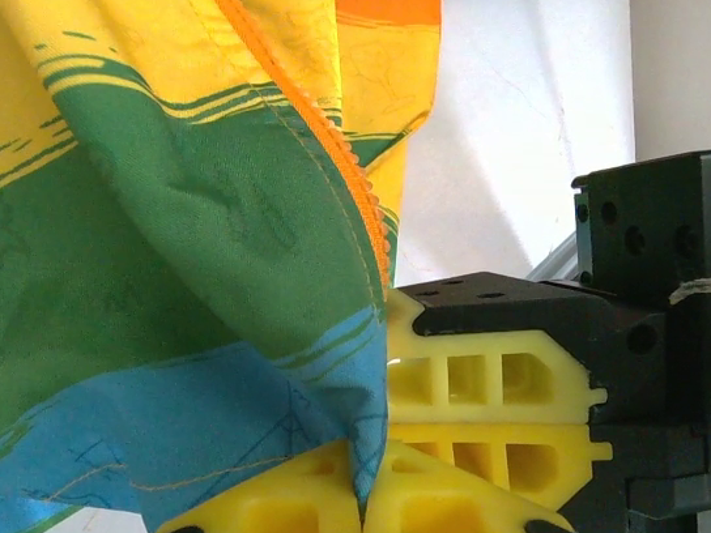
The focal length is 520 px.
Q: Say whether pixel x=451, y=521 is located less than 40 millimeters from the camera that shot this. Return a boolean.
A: false
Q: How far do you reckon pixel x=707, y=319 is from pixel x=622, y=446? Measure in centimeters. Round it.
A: 3 centimeters
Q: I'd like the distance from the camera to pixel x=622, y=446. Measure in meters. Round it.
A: 0.10 meters
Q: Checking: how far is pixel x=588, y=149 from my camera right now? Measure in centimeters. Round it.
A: 49 centimeters
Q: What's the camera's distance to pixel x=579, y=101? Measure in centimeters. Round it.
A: 46 centimeters
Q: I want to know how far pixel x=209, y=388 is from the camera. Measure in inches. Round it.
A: 5 inches
